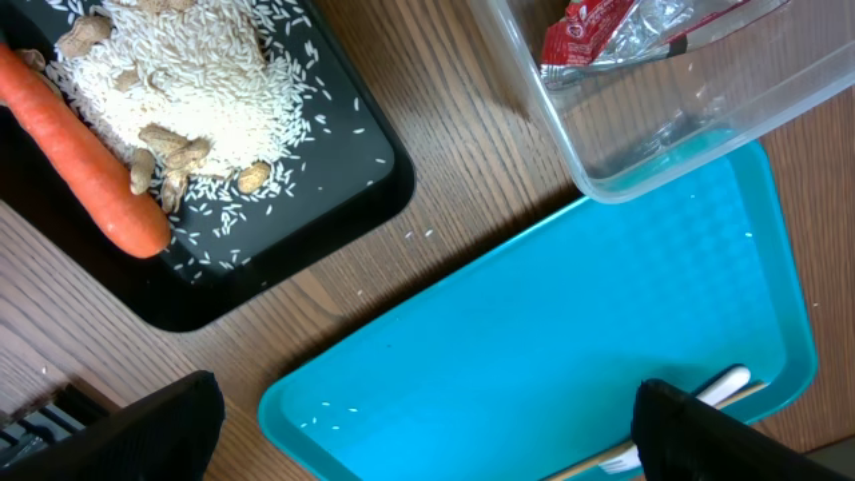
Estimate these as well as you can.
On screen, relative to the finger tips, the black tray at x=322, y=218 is higher.
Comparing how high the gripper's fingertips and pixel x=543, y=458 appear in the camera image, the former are higher.
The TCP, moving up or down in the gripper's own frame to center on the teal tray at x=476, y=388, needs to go 20 cm down.
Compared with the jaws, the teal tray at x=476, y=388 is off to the right.
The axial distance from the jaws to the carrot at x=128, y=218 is 15 cm.
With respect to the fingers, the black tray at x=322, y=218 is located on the left.
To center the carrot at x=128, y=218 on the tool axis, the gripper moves 17 cm left and 2 cm down.
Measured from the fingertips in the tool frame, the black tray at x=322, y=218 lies 7 cm left, 4 cm down and 19 cm forward.
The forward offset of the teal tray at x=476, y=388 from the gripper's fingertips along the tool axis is 20 cm.
